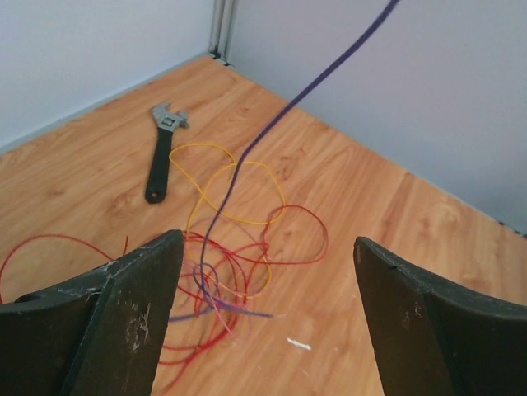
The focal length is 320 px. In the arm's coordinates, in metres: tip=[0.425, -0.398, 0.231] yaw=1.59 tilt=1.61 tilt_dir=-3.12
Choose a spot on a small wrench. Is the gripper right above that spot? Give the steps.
Small wrench: pixel (167, 121)
Going straight down, the gripper lands at: (222, 365)
Gap right in the image: about -0.121 m
Gap up in the image: about 0.317 m
Image right, in the arm's axes = (cos(yaw), sin(yaw)) = (cos(1.59), sin(1.59)) = (-0.019, 1.000)
Image up, in the arm's axes = (-sin(yaw), cos(yaw)) = (-1.000, -0.019)
Move = gap right * image right + gap up * image up = -0.121 * (-0.019, 1.000) + 0.317 * (-1.000, -0.019) = (-0.315, -0.127) m
New position = tip + move = (0.425, -0.398) + (-0.315, -0.127) = (0.110, -0.525) m
Length of the move = sqrt((-0.315)^2 + (-0.127)^2) = 0.340 m
Lined up (within 0.02 m)? 0.340 >= 0.02, so no
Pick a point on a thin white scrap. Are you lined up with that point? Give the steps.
Thin white scrap: pixel (295, 342)
Going straight down, the gripper lands at: (222, 365)
Gap right in the image: about 0.073 m
Gap up in the image: about 0.028 m
Image right, in the arm's axes = (cos(yaw), sin(yaw)) = (cos(1.59), sin(1.59)) = (-0.019, 1.000)
Image up, in the arm's axes = (-sin(yaw), cos(yaw)) = (-1.000, -0.019)
Move = gap right * image right + gap up * image up = 0.073 * (-0.019, 1.000) + 0.028 * (-1.000, -0.019) = (-0.029, 0.072) m
New position = tip + move = (0.425, -0.398) + (-0.029, 0.072) = (0.396, -0.326) m
Length of the move = sqrt((-0.029)^2 + 0.072^2) = 0.078 m
Lined up (within 0.02 m)? 0.078 >= 0.02, so no
